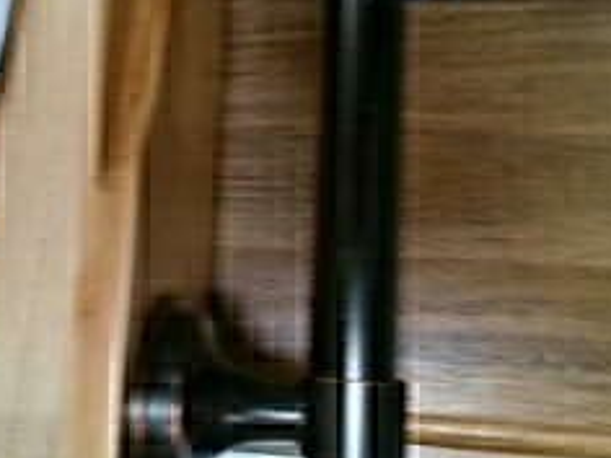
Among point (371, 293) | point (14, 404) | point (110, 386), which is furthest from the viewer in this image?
point (14, 404)

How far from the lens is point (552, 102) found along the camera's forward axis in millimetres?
261

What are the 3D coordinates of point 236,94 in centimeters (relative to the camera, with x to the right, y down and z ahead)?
(-2.3, -4.6, 26.9)

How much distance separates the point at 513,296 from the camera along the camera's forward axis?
0.26 m

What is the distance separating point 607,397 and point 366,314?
102mm

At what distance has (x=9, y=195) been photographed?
260 millimetres

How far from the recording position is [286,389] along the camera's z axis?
0.625ft

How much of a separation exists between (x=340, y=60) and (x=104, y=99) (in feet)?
0.20

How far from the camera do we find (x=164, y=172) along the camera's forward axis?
0.19 metres

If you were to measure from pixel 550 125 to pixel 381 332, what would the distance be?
10.9 centimetres

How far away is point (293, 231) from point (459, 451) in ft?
0.28

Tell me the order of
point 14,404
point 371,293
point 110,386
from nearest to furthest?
point 110,386 < point 371,293 < point 14,404

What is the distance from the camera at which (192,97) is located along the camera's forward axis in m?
0.22

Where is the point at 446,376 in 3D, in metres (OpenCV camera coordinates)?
(0.044, 0.046, 0.254)

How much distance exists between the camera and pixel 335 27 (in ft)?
0.66

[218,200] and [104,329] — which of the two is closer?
[104,329]

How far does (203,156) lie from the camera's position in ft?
0.79

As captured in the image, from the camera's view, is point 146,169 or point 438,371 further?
point 438,371

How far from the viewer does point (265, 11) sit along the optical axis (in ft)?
0.89

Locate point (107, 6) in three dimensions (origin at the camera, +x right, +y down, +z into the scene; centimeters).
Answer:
(-4.4, -5.0, 17.5)

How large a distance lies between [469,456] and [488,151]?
0.315 ft

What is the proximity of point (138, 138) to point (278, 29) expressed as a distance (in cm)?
11.1
